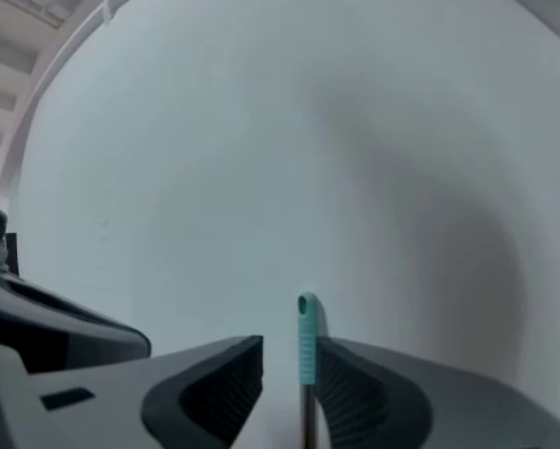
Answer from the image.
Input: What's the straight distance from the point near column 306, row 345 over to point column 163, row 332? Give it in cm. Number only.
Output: 23.4
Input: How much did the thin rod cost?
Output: The photo can't tell us that.
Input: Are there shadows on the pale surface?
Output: Yes, soft shadows fall across it.
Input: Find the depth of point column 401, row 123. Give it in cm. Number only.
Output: 19.2
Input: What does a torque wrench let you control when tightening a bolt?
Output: How much torque is applied.
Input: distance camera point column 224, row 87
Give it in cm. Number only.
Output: 25.8
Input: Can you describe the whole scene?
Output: A robot gripper with dark, ridged finger pads reaches in from the bottom of the view, with a thin rod that has a teal, ridged end between the pads. Behind it is a large, plain pale surface with soft shadows. Part of another dark and grey object shows at the left edge.
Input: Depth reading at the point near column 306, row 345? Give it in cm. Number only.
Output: 19.0
